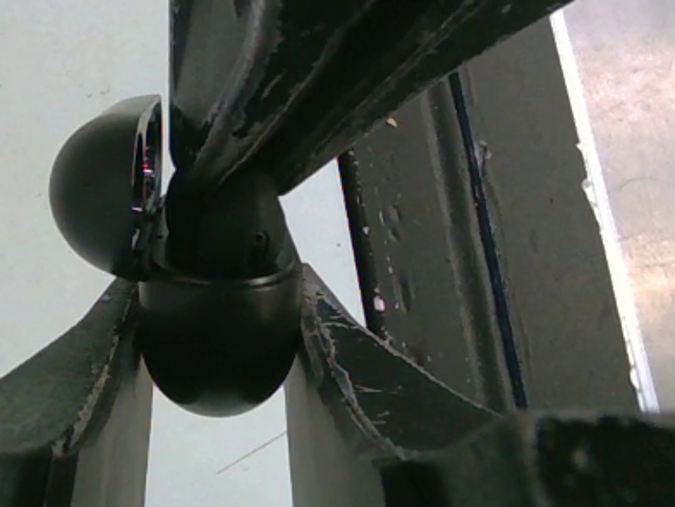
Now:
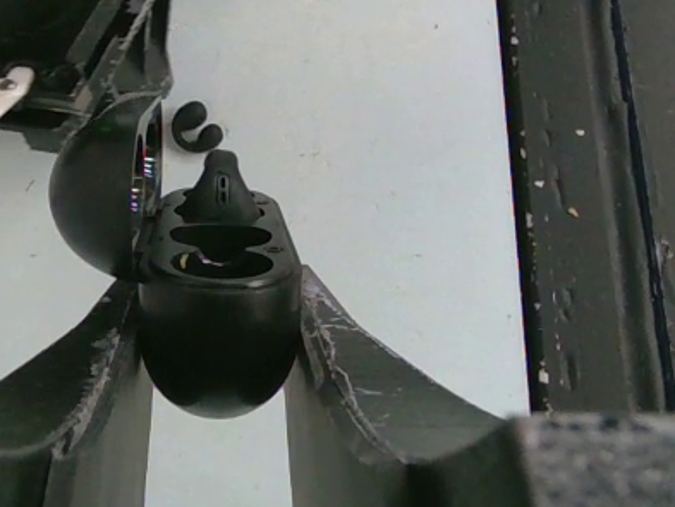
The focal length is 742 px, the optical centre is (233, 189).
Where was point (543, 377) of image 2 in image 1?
[378, 304]
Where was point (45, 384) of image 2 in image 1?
on the gripper
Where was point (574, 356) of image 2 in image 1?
[406, 277]
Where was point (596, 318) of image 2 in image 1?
[424, 233]
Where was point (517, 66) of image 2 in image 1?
out of view
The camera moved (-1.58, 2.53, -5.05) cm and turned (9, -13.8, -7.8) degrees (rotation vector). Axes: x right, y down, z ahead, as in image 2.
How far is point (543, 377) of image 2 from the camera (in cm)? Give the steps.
In image 1: (378, 304)
Lens distortion: small
Corrected for the turn = (378, 304) rotated by (-9, 13.8, 7.8) degrees = (559, 477)
Parallax in y = 477 − 377 = 100 px
Pixels from centre = 477 − 189 = 288 px
Depth = (focal length × move down − pixels from centre × move ahead) ÷ parallax = (742 × 2.53 − 288 × (-5.05)) ÷ 100 = (1877.26 − (-1454.4)) ÷ 100 = 3331.66 ÷ 100 = 33.3 cm
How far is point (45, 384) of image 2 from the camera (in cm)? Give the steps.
In image 1: it moves with the camera, so can't triangulate
Estimated depth ≈ 8.6 cm
